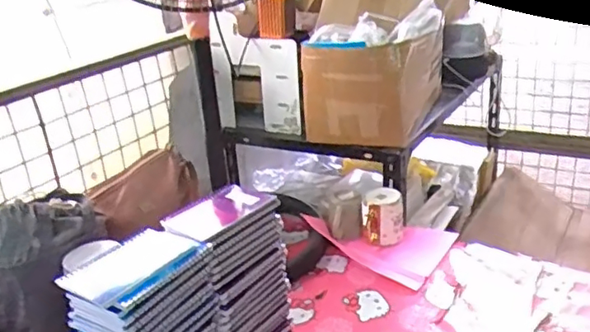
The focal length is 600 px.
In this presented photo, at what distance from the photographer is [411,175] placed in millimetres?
1452

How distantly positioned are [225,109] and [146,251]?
0.67m

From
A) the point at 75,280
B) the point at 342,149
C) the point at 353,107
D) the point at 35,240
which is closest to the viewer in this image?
the point at 75,280

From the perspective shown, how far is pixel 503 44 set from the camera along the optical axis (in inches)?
72.05

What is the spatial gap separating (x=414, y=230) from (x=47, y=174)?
0.73 m

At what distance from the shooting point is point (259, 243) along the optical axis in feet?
2.53

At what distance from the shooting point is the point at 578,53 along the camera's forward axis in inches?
69.43

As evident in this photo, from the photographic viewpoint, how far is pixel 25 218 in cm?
93.1

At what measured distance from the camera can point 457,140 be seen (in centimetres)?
188.2

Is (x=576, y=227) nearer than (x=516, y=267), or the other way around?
(x=516, y=267)

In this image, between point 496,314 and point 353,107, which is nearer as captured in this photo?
point 496,314

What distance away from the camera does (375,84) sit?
1.17 meters

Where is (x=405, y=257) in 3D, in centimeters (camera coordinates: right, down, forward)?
(20.9, 17.3, 113.4)

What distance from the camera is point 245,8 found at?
1.35 m

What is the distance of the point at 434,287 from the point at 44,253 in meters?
0.65

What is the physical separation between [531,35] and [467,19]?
26.6 cm

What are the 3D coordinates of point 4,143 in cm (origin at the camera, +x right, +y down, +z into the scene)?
(-50.6, -4.0, 103.8)

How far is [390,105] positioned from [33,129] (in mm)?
676

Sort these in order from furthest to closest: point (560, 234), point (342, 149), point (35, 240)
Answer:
point (560, 234)
point (342, 149)
point (35, 240)

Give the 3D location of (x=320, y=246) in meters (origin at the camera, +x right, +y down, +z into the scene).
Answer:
(0.051, 0.159, 1.176)

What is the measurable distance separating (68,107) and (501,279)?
0.86 m

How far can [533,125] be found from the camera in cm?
188.5
